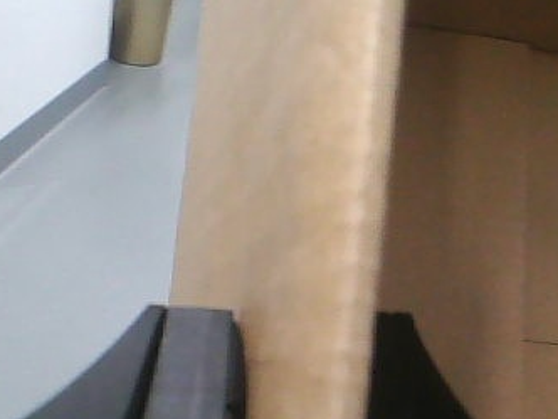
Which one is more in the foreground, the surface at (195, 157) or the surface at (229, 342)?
surface at (229, 342)

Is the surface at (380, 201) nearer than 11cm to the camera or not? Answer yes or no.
Yes

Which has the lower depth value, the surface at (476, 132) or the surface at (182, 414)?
surface at (182, 414)

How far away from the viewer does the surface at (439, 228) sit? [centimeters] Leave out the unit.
33.5

